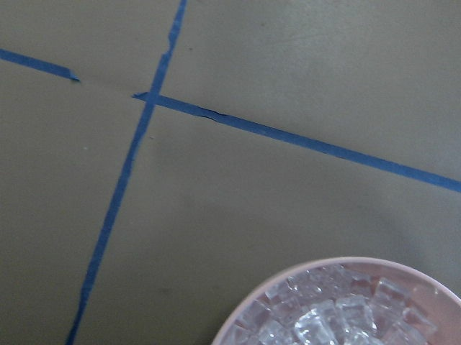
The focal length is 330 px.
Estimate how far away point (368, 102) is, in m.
0.324
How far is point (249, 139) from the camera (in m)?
0.322
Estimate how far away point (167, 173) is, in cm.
32.0
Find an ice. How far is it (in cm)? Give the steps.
Position in the image: (354, 309)
Opposite edges: (344, 318), (371, 311)
Size in the image = √((371 - 344)² + (318 - 311)²) = 28 px
Physical size ≈ 2.2 cm
Depth = focal length · physical size / size in the image = 330 · 2.2 / 28 = 25.9 cm
